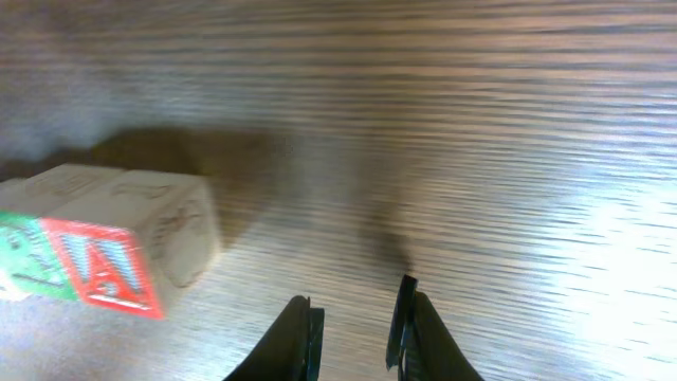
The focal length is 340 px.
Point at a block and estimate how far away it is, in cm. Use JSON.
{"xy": [132, 233], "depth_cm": 8.2}
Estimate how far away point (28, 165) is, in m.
0.13
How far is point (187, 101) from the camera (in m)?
0.10
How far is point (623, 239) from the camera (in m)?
0.08
